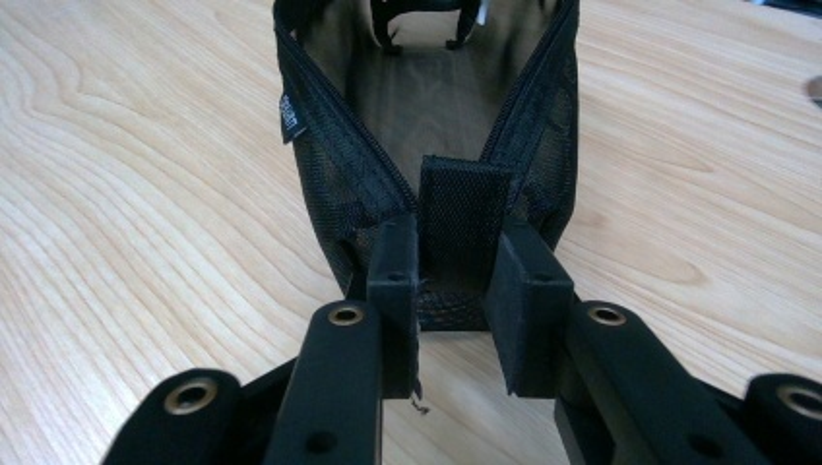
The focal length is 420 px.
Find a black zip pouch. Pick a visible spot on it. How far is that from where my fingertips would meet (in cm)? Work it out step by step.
Where the fingertips would meet: at (443, 264), depth ≈ 11.2 cm
Black zip pouch: at (429, 105), depth ≈ 23.2 cm
Ahead = object depth − fingertip depth = 23.2 − 11.2 = 12.0 cm
Right of the fingertips ≈ 0.2 cm
Down from the fingertips ≈ -7.9 cm
Straight-line distance = √(ahead² + right² + down²) = √(12.0² + 0.2² + (-7.9)²) = 14.4 cm
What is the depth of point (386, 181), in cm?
9.9
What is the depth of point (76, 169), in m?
0.213
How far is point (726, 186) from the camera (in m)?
0.191
